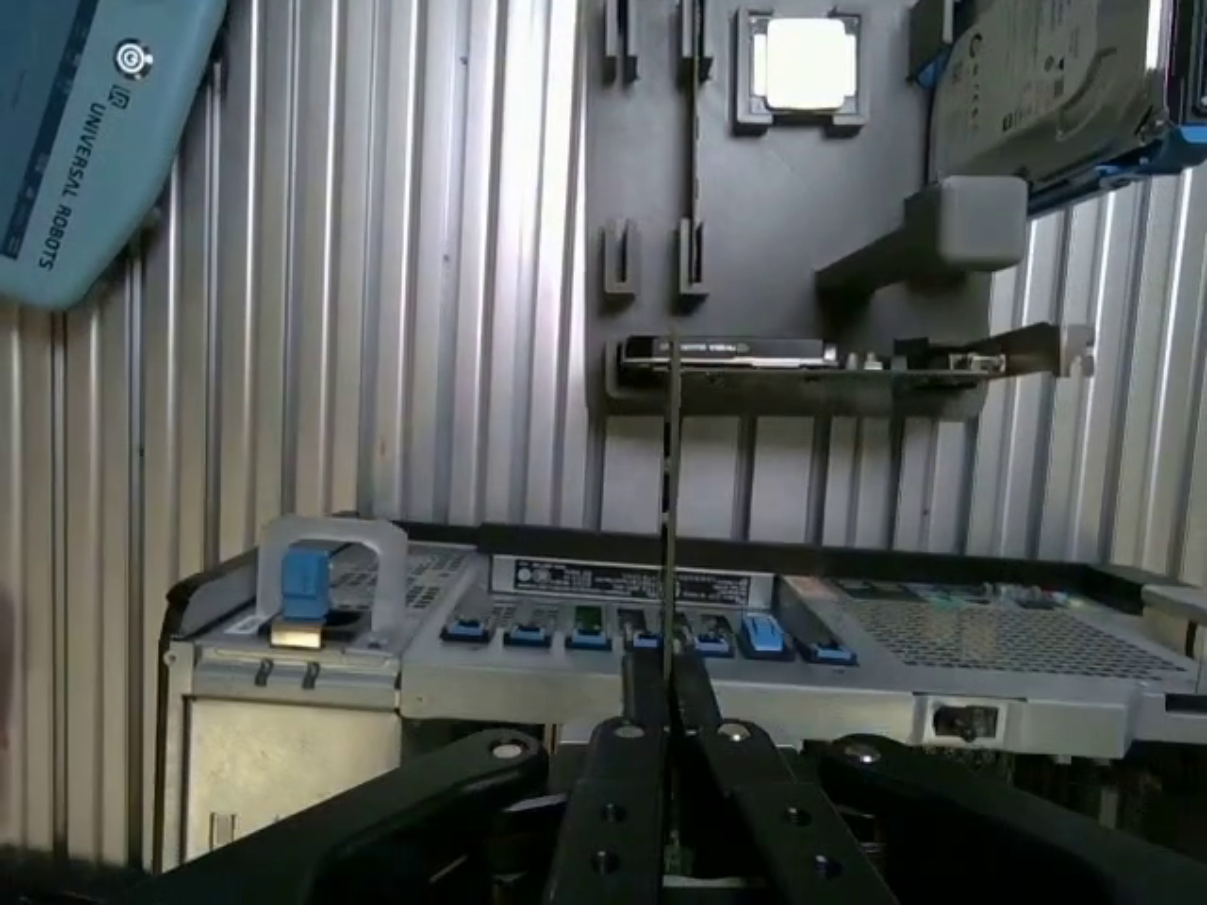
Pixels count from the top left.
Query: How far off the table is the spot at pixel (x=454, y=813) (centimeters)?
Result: ~29.7 cm
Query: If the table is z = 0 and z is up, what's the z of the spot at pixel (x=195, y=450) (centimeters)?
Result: ~0.0 cm
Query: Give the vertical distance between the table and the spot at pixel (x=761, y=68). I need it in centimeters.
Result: ~1.5 cm
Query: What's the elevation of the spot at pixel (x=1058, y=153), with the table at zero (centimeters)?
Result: ~10.7 cm
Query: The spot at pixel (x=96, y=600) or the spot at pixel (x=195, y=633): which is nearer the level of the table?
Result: the spot at pixel (x=96, y=600)
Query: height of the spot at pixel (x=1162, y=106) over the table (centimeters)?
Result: ~15.0 cm
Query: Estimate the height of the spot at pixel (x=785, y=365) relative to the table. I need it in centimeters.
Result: ~7.8 cm
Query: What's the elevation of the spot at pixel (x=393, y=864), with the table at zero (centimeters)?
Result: ~30.3 cm
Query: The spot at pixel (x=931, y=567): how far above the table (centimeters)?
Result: ~1.7 cm
